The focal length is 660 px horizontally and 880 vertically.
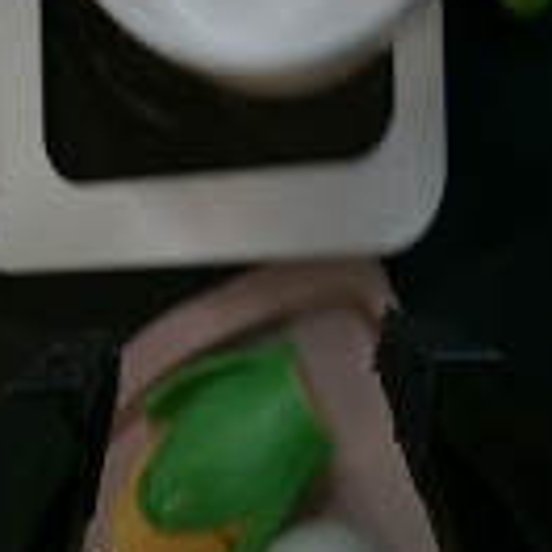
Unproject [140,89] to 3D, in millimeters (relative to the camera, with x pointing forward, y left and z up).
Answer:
(212, 45, 46)

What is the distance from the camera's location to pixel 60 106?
0.703 ft

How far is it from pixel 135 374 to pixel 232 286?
3.8 centimetres

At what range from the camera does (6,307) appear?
0.736ft

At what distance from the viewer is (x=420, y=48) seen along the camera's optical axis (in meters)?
0.187

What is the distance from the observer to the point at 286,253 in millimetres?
192

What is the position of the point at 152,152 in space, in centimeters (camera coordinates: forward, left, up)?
(21.0, 4.0, 3.0)

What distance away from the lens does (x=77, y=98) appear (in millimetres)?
214

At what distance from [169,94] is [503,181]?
104 mm

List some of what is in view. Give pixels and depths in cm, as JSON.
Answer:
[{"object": "green toy vegetable", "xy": [223, 441], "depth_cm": 19.0}]

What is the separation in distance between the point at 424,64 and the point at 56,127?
4.64 inches

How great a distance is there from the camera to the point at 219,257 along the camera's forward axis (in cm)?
19.5

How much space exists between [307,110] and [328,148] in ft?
0.036

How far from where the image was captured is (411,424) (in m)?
0.133

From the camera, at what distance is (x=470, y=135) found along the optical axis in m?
0.202
